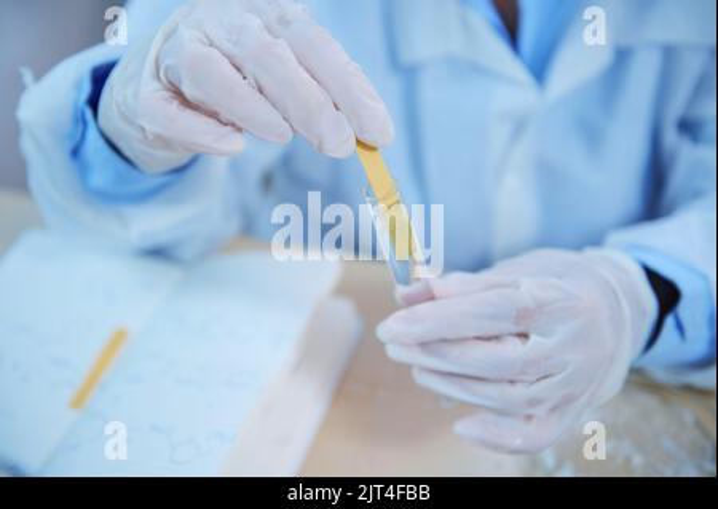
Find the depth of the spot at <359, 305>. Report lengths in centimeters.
79.9 cm.
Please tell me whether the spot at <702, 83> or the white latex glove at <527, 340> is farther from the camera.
The spot at <702, 83>.
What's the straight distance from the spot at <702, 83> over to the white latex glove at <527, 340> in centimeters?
26.0 cm.
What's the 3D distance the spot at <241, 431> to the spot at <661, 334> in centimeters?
26.7 cm.
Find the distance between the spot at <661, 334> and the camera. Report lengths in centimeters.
72.5 cm.
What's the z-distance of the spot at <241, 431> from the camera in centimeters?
67.4 cm.
